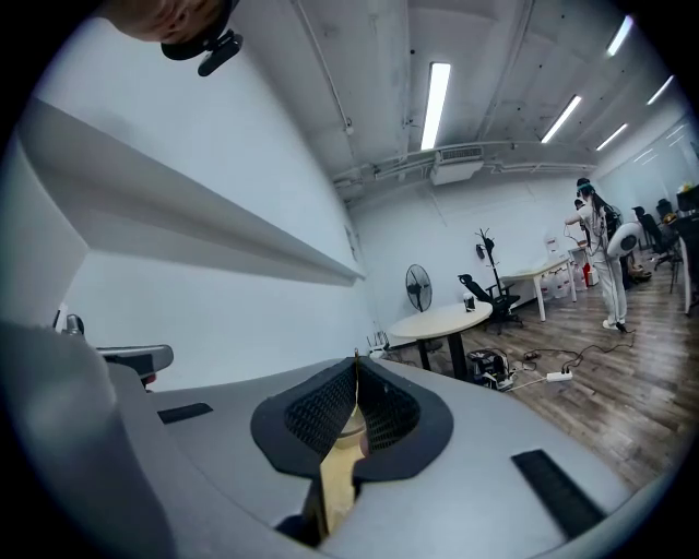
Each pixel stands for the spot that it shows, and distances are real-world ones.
- Q: distance between the point at (350,347) and the point at (439,351)? No need to be exact.
- 5 feet
- Q: distance between the point at (427,156) and the point at (343,251)? No need to be exact.
- 8 feet
- Q: distance between the point at (462,221) and the point at (391,234)? No need to be exact.
- 5 feet
- how far away is the point at (350,347) from the camera in this shot
No need to be exact.
- 5 feet
- Which is nearer to the camera, would you say: the point at (416,228) or the point at (439,351)?
- The point at (439,351)
- Depth estimate for the point at (343,251), please. No need to be exact.
- 6 feet
- Estimate the distance from the camera to the point at (427,156). No need to be exact.
- 8 feet
- In this picture, how far from the camera is the point at (391,234)? No need to be exact.
- 10 feet
